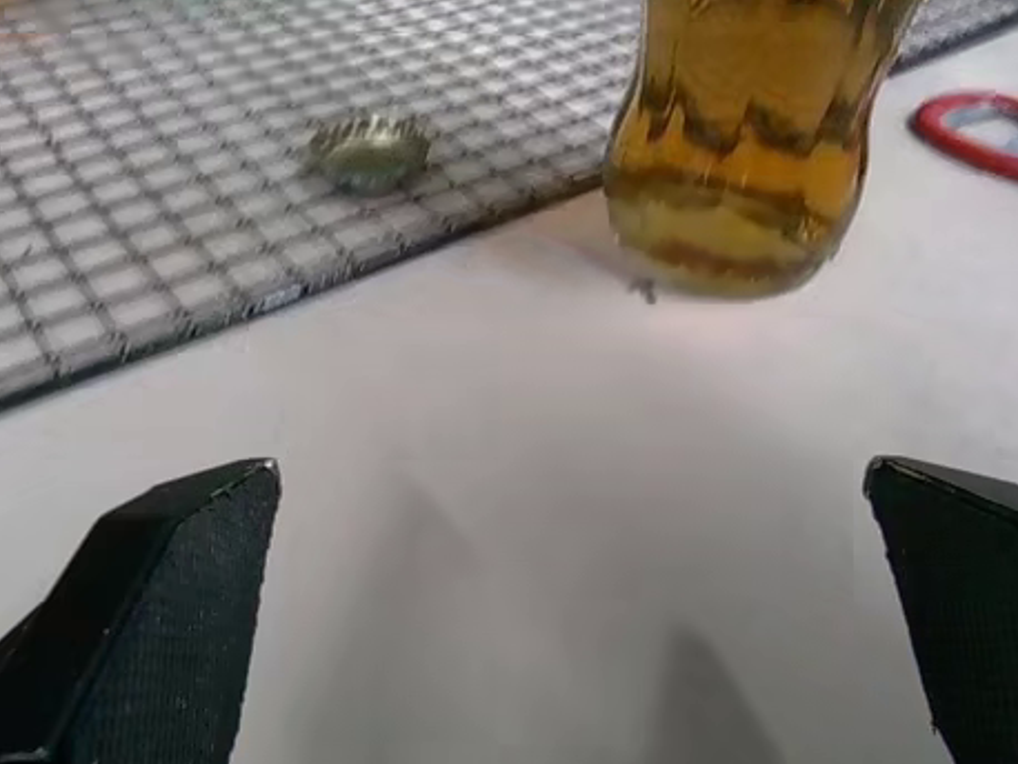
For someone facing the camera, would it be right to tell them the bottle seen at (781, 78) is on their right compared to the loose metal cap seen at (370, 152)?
no
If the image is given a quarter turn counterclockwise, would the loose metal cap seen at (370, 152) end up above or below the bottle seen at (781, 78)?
below
